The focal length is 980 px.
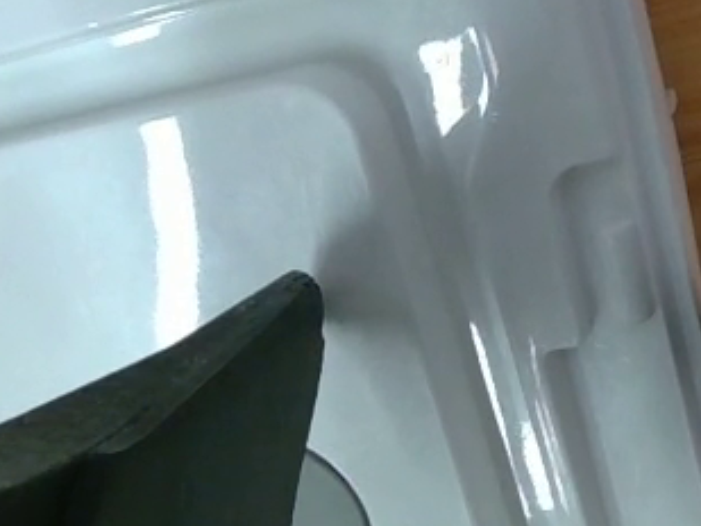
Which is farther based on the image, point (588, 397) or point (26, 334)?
point (26, 334)

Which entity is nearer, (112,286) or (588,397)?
(588,397)

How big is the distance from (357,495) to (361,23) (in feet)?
0.26

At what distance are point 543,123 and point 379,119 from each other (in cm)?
2.4

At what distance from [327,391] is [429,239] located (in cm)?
3.4

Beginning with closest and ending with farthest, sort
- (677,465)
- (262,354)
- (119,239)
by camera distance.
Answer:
(262,354), (677,465), (119,239)

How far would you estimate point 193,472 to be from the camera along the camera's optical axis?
103 mm

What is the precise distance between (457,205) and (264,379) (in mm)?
38

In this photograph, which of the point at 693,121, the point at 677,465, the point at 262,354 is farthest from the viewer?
the point at 693,121

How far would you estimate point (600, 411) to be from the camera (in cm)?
14.6

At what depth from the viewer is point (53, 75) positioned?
0.16 m

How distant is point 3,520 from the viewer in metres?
0.07

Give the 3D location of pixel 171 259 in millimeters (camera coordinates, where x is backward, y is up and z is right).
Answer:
(-166, 1, -28)

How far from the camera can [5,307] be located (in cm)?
18.6

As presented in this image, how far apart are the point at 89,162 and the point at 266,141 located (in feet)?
0.11

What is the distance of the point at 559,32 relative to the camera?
126mm

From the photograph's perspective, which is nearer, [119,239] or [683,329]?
[683,329]

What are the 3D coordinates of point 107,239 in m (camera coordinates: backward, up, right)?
(-0.170, 0.004, -0.038)

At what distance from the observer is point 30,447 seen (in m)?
0.09

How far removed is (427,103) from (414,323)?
3.5 centimetres

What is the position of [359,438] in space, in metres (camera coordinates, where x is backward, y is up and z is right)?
(-0.165, -0.028, 0.002)

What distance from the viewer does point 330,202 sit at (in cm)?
15.0

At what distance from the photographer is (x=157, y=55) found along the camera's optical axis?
152 mm
